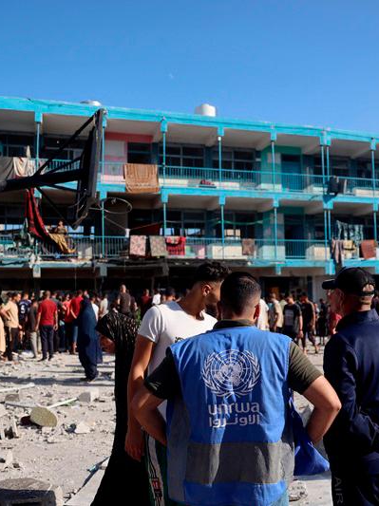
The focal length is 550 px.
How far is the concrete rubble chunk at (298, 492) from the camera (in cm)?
445.7
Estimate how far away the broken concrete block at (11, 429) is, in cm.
674.6
